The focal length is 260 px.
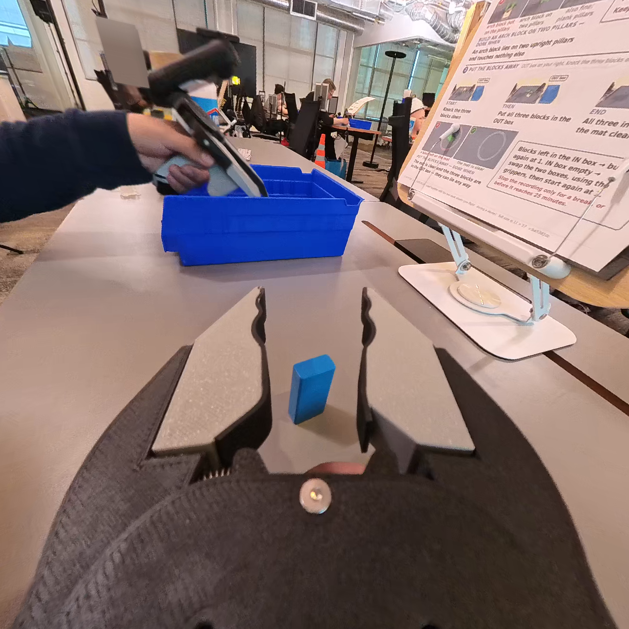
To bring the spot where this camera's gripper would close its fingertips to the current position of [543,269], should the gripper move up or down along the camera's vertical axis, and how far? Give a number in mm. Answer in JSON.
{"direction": "up", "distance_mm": 25}

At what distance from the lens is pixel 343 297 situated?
37.7 cm

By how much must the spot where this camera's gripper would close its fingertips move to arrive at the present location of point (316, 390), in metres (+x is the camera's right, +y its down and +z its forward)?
(0.002, 0.072, 0.048)

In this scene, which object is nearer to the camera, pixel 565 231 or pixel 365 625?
pixel 365 625

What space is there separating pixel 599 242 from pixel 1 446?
0.468 meters

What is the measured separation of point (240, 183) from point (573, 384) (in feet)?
1.562

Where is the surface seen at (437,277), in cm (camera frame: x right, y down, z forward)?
(21.3, -6.4, 45.5)

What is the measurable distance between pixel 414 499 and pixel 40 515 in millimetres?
226

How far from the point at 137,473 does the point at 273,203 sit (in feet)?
1.190

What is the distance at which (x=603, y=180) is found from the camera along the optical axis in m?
0.214

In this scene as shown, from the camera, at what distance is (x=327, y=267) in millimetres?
440

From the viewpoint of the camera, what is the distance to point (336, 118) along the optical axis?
4114 mm

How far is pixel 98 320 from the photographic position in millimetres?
283

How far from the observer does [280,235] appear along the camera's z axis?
407 mm

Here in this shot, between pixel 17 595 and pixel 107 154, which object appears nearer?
pixel 17 595

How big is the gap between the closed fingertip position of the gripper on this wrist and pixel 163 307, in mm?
240

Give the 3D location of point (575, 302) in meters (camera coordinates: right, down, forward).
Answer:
(1.880, -0.088, 1.899)

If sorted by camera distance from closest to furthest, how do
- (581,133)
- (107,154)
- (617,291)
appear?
(617,291) → (581,133) → (107,154)

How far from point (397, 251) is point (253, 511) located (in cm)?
54.2

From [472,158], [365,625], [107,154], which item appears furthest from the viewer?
[107,154]

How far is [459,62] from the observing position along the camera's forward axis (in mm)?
340

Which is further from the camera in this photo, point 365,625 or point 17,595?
point 17,595

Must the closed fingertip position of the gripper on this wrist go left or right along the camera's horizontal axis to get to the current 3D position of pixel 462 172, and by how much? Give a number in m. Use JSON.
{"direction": "right", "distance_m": 0.179}

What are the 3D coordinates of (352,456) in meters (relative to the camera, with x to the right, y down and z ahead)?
(0.030, 0.110, 0.205)

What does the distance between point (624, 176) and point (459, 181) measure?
0.469 ft

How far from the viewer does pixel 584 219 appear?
22.0 cm

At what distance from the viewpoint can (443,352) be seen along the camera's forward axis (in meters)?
0.090
